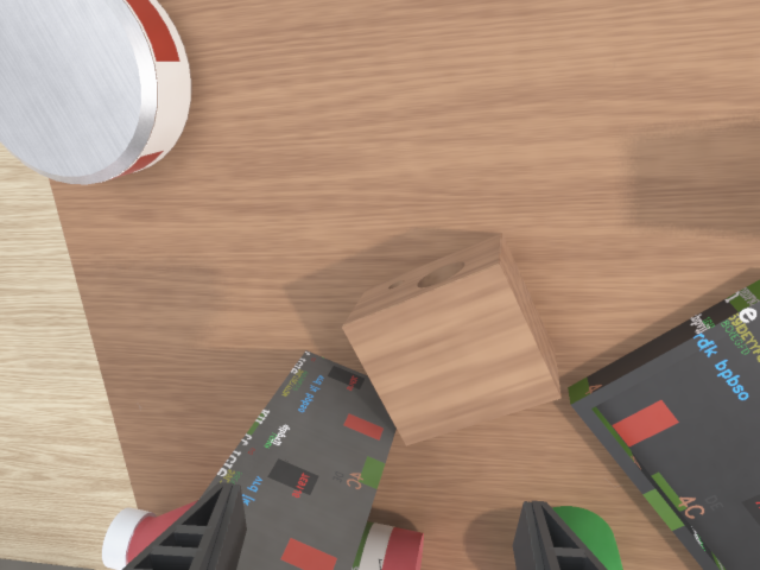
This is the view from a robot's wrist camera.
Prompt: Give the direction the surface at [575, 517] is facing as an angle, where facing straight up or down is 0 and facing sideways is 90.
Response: Roughly 87°.

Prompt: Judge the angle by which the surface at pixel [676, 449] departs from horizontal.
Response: Roughly 0°.

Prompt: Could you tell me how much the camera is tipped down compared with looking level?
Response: Roughly 66°.

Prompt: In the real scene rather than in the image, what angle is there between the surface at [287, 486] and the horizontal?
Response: Roughly 90°.

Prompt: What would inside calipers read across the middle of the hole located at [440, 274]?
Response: Roughly 21 millimeters.

